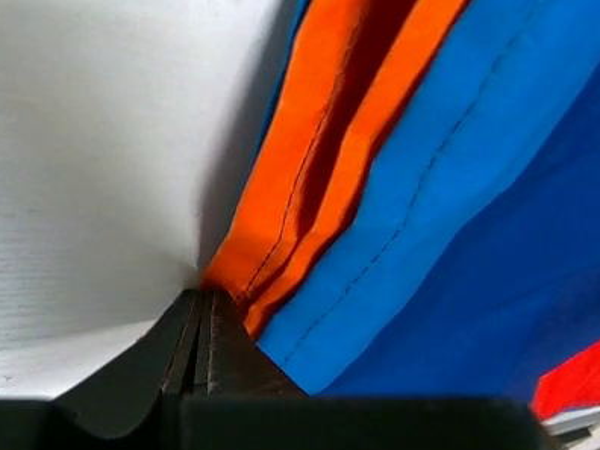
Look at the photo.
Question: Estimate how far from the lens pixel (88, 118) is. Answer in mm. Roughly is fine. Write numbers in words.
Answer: ninety-one millimetres

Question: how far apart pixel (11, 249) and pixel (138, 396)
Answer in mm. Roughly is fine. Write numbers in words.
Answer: forty-six millimetres

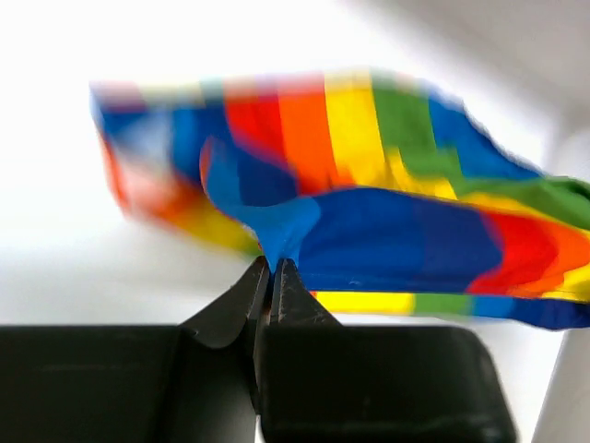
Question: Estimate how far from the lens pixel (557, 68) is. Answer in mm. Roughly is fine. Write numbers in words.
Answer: five hundred twenty millimetres

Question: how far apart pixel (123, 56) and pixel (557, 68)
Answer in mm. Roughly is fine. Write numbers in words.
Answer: five hundred ninety-one millimetres

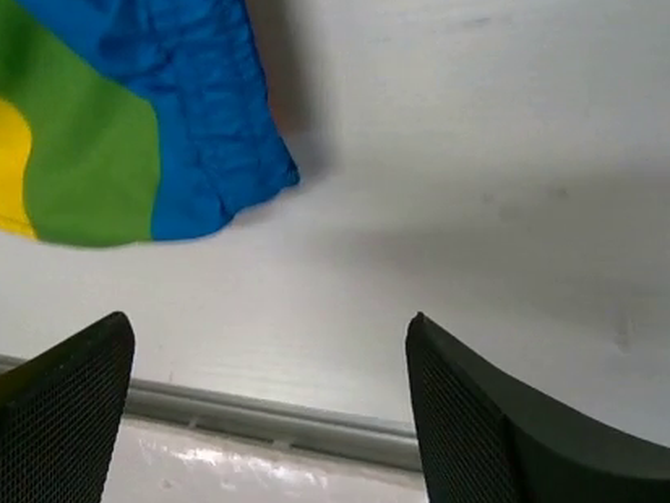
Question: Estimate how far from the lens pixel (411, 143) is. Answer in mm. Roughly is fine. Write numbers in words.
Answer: one hundred ninety-three millimetres

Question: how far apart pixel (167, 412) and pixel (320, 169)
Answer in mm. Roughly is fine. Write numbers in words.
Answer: one hundred ninety millimetres

